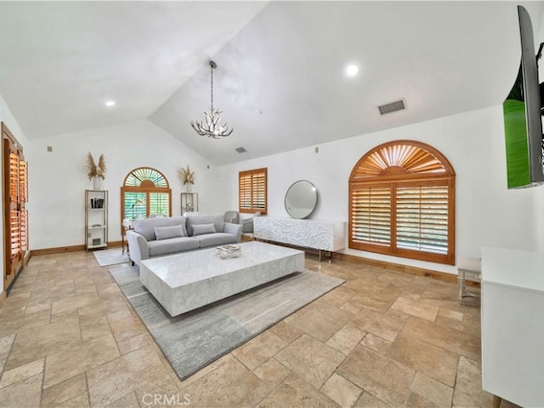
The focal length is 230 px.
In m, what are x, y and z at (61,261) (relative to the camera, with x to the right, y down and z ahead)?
(-4.04, 1.11, 4.45)

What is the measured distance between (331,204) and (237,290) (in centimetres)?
283

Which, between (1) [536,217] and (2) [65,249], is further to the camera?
(2) [65,249]

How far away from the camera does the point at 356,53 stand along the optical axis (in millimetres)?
2832

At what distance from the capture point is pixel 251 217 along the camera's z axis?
21.9 ft

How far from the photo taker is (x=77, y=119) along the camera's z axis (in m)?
4.59

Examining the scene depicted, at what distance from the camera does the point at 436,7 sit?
2.17m

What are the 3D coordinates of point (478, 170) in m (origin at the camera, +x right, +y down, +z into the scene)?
(2.86, -0.47, 3.06)

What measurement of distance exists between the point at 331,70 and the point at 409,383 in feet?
11.5

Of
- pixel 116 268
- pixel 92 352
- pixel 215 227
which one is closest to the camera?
pixel 92 352

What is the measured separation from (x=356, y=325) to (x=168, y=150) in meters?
6.76

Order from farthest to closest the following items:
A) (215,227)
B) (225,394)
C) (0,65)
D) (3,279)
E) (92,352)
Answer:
(215,227) → (3,279) → (0,65) → (92,352) → (225,394)

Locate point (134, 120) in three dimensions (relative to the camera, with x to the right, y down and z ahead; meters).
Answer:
(-3.66, -2.23, 6.10)

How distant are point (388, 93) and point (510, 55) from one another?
1236mm

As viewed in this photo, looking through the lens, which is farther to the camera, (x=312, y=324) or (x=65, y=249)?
(x=65, y=249)

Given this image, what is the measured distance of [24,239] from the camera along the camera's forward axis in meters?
3.97

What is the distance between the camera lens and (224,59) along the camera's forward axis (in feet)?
11.8

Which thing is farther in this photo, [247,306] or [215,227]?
[215,227]

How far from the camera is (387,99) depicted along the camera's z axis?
132 inches

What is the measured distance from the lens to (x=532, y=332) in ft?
3.67

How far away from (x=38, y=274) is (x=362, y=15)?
5.80m

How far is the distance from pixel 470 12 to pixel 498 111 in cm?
146

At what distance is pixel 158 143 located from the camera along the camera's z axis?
22.0ft
